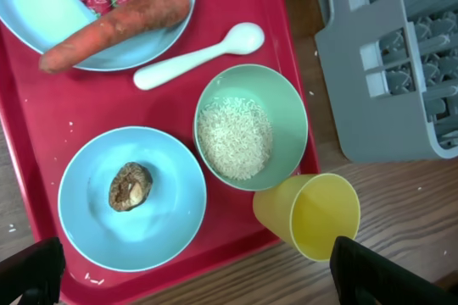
Relative to my fingertips, how far to the side is the yellow cup?
right: 11.4 centimetres
Which of the small light-blue dish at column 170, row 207 or the pale-green bowl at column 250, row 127 is nearest the gripper's fingertips?
the small light-blue dish
Moving forward 40 centimetres along where it's aimed, does the hand stay short of the yellow cup?
no
